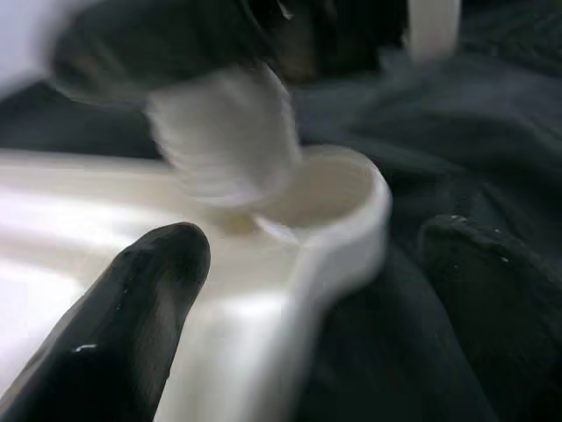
Prompt: If you measured straight from the point at (507, 295) to the point at (534, 266) with a ruler, what would you get?
Response: Roughly 7 mm in a straight line.

Prompt: If you measured straight from the point at (142, 286) to the point at (475, 242) with a ruler, what would you get?
Response: Roughly 69 mm in a straight line.

Prompt: If you measured straight from the point at (356, 371) to the point at (303, 375) with a ruler, what would you get?
Response: Roughly 21 mm in a straight line.

Prompt: For this photo, is the point at (303, 375) or the point at (475, 242) closer to the camera?
Response: The point at (475, 242), it seems.

Prompt: Which is further off, the point at (191, 277) or the point at (142, 286)?
Response: It would be the point at (191, 277).

Prompt: Judge whether the point at (507, 295) lies more than 50 mm away from the camera.
Response: Yes.

Prompt: Verify: the point at (534, 266) has smaller depth from the camera than the point at (356, 371).
Response: Yes.

